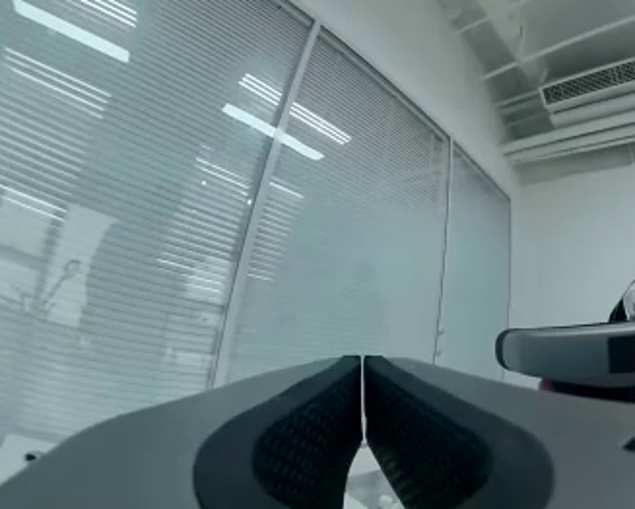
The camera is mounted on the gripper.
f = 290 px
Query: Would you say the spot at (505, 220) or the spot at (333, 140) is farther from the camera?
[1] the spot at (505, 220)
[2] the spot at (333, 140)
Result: 1
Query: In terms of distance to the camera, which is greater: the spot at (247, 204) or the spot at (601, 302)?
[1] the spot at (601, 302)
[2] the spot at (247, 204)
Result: 1
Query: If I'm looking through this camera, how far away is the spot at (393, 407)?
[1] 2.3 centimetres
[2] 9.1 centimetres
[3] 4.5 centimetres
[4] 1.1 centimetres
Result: 2
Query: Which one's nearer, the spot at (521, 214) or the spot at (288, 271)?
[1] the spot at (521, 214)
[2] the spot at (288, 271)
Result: 2
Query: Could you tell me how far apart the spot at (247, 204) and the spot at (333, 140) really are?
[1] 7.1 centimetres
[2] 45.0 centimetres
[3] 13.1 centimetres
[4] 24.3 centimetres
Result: 2
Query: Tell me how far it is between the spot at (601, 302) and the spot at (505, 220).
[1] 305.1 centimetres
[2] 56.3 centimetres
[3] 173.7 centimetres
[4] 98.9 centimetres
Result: 4
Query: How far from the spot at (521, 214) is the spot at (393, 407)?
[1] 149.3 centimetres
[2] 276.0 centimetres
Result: 2
